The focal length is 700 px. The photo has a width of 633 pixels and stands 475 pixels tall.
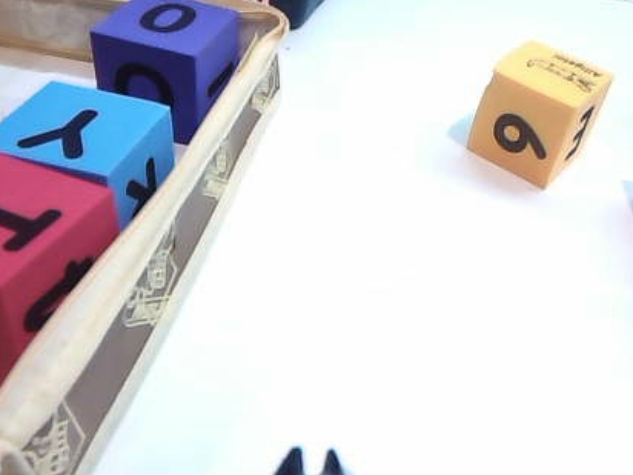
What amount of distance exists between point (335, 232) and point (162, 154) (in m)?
0.081

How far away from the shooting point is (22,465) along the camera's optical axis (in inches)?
6.71

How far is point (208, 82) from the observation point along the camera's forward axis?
331 mm

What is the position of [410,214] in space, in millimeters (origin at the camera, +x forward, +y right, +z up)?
(324, 44, 11)

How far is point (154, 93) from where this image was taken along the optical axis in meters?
0.329

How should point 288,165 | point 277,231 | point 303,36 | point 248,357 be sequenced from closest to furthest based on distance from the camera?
point 248,357, point 277,231, point 288,165, point 303,36

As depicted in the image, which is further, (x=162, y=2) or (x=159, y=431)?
(x=162, y=2)

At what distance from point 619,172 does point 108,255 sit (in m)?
0.274

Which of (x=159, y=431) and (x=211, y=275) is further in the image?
(x=211, y=275)

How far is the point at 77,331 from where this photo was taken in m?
0.197

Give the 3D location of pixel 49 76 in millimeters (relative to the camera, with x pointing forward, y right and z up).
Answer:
(383, -141, 86)

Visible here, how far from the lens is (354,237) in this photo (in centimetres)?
30.8

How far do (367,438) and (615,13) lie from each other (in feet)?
1.482

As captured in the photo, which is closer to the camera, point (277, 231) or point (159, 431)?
point (159, 431)

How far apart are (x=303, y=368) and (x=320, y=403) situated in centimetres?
1.5

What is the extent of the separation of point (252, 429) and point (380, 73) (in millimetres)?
257

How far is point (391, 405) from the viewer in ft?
0.804

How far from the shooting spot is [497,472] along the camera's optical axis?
22.8 cm

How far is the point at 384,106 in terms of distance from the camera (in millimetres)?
394

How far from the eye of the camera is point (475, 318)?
27.8 centimetres

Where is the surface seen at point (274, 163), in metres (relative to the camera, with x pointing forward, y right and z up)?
(0.343, -0.021, 0.036)

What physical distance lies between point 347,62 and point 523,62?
123 millimetres

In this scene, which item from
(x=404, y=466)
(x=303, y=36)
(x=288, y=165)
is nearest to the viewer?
(x=404, y=466)
